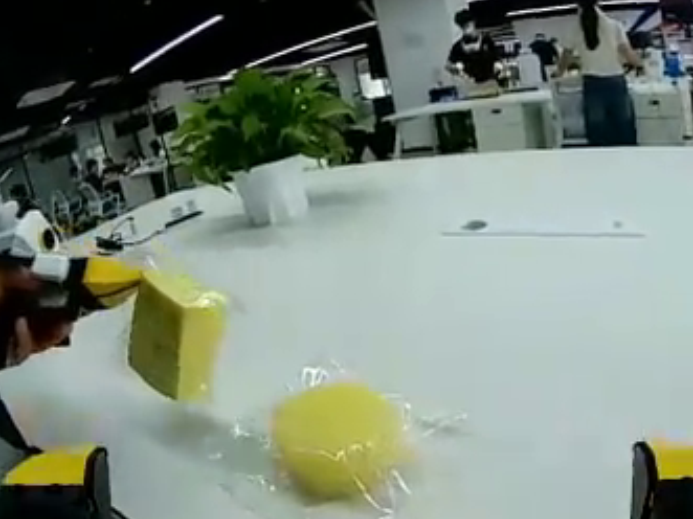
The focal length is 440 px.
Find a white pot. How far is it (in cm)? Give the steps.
Pixel: (273, 191)
Edges: (243, 201), (304, 185)
Apparent span = √((304 - 243)² + (201 - 185)²) = 63 px
Real span ≈ 13.1 cm
Depth = focal length × real span / apparent span = 440 × 13.1 / 63 = 91.5 cm
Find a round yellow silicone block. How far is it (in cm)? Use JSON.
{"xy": [338, 438], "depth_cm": 24.3}
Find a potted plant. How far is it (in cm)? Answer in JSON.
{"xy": [250, 139], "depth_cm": 79.0}
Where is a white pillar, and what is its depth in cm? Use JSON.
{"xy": [417, 5], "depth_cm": 508.1}
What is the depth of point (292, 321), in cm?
48.4
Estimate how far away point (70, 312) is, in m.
0.307
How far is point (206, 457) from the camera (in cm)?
29.7
